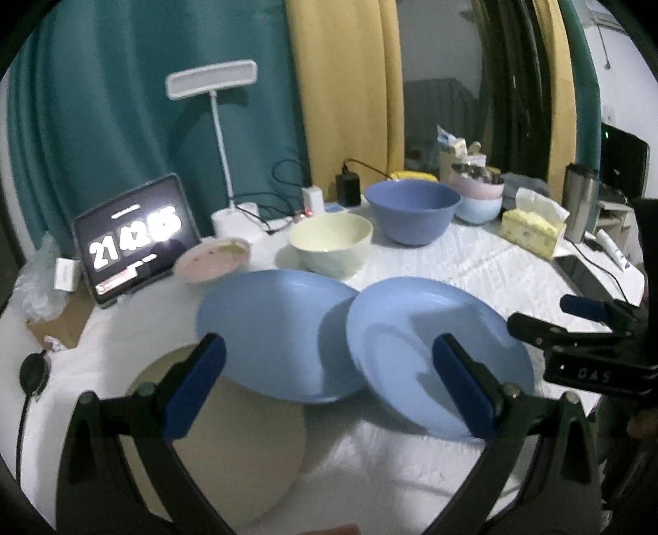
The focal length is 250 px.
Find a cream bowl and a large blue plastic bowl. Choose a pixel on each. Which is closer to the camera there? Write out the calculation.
Cream bowl: at (341, 253), depth ≈ 30.1 cm
Large blue plastic bowl: at (412, 212), depth ≈ 33.2 cm
Compare the depths: 30.1 < 33.2
Closer: cream bowl
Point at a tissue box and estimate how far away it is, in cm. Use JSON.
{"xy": [526, 229], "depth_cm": 33.2}
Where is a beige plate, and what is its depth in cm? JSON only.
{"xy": [243, 446], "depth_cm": 16.3}
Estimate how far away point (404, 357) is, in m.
0.197
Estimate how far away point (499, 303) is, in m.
0.269
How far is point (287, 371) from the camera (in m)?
0.201
